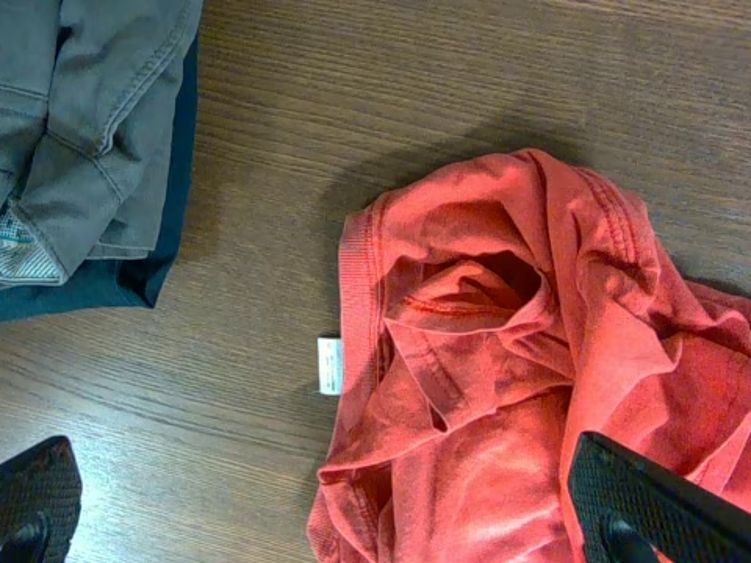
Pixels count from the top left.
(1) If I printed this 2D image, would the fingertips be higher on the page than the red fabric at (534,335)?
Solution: no
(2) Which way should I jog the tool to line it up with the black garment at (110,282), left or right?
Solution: left
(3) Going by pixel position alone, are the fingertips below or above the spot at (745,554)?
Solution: above
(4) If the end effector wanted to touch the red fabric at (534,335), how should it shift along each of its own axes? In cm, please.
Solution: right: 10.1, down: 6.1, forward: 14.2
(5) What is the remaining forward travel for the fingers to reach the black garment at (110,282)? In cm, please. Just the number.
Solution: 14.8
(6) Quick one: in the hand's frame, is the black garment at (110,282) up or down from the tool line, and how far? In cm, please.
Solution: down: 3.5
